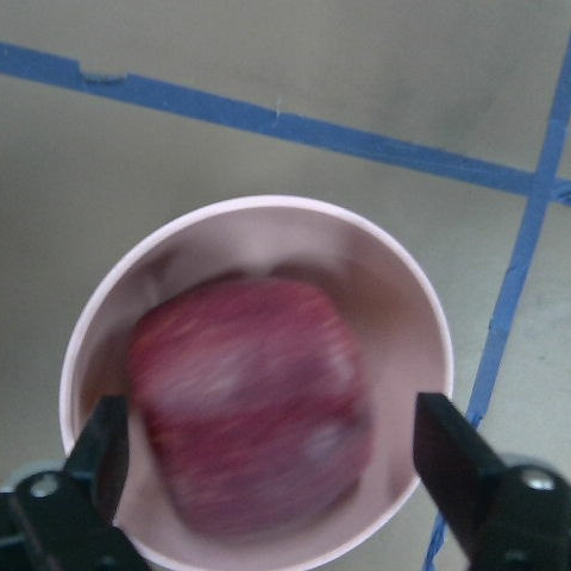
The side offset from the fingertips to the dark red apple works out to 6 millimetres left.
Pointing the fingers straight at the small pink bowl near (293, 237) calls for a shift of 9 millimetres right and 48 millimetres up.
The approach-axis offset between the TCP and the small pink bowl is 35 millimetres.
